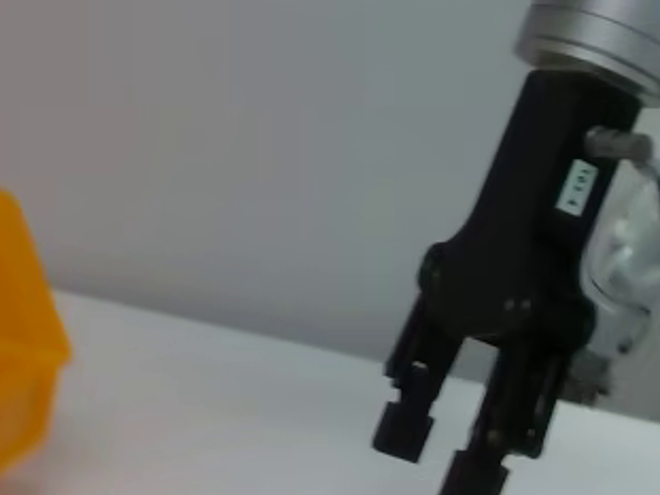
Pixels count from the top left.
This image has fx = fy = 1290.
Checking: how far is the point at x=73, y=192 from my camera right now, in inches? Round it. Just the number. 33
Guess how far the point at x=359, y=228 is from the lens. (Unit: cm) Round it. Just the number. 83
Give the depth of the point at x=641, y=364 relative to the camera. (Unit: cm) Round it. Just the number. 256
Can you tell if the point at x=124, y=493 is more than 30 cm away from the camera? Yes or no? Yes
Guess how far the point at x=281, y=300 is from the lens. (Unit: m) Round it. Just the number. 0.85
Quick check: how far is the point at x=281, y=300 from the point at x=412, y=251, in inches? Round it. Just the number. 4
